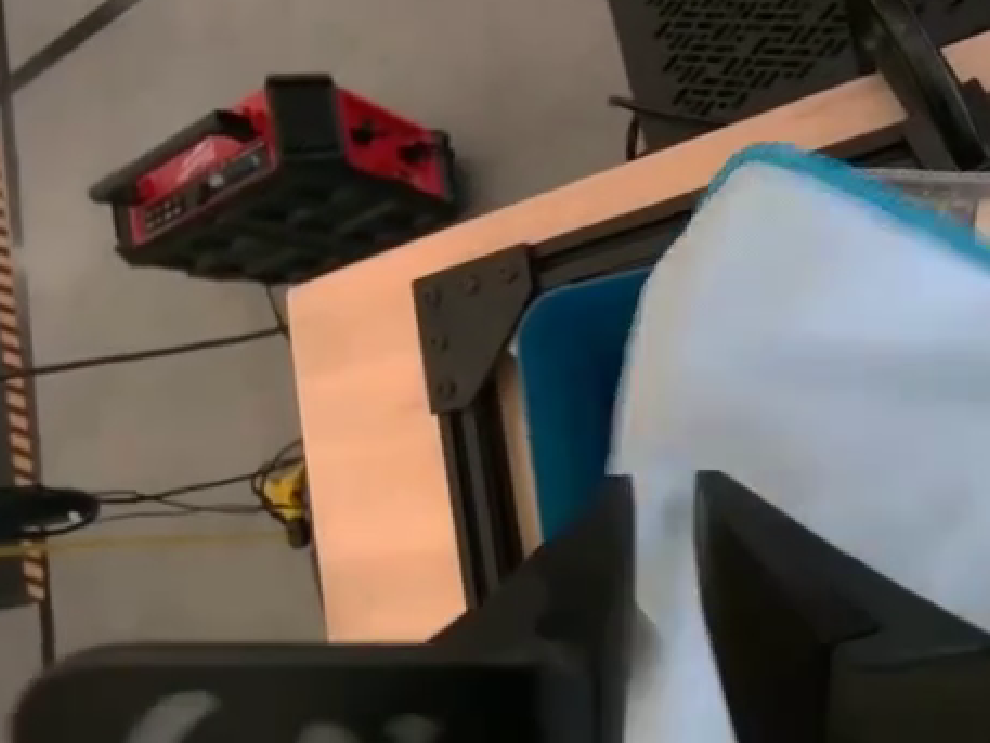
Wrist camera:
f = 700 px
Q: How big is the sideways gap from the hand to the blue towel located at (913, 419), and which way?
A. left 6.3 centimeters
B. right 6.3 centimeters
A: B
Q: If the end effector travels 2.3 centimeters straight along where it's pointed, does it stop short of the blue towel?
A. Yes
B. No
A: A
